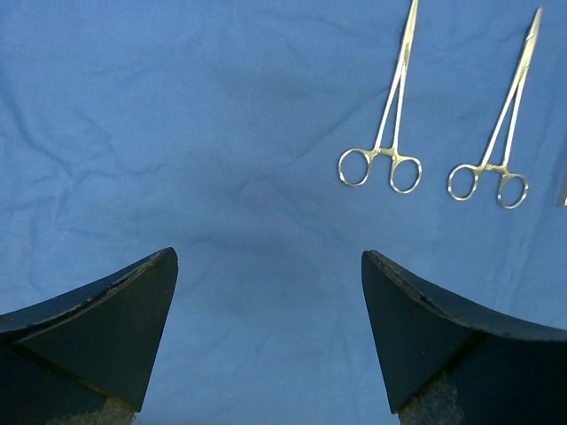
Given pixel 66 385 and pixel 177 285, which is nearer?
pixel 66 385

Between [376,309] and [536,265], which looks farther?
[536,265]

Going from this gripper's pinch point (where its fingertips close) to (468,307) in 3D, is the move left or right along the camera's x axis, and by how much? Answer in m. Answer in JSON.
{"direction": "right", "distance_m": 0.051}

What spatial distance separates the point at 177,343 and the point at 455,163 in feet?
0.918

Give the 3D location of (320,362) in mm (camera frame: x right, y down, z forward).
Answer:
(35, 132, 313)

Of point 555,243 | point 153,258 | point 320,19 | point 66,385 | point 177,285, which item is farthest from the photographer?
point 555,243

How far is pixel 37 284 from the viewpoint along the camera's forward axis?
26.8 centimetres

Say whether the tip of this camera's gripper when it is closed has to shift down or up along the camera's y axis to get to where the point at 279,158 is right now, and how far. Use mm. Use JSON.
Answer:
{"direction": "up", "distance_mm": 62}

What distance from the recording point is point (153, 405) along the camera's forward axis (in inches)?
11.83

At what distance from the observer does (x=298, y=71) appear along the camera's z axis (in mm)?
262

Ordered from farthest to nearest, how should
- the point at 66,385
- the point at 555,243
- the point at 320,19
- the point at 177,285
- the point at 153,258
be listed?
1. the point at 555,243
2. the point at 177,285
3. the point at 320,19
4. the point at 153,258
5. the point at 66,385

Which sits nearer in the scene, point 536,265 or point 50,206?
point 50,206

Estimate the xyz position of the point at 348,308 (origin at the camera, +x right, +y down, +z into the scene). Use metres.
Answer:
(0.059, 0.081, 0.306)

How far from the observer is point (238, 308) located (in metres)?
0.293

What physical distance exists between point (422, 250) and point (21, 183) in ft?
1.058

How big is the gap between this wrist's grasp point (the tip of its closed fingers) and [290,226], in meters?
0.136

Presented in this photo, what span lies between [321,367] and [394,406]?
0.220 m

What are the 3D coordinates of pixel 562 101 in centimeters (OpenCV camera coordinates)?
(23.9, -9.8, 29.3)

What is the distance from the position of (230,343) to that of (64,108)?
224 mm

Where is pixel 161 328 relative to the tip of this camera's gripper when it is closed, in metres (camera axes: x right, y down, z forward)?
(-0.040, 0.025, -0.018)

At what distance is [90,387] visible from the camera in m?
0.083

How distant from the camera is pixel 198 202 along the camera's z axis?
27.2 centimetres

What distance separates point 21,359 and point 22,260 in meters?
0.253

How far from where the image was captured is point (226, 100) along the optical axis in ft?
0.851

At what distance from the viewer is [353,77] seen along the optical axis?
0.268m

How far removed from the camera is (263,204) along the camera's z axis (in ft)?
0.914

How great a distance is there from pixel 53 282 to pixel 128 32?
0.196 metres
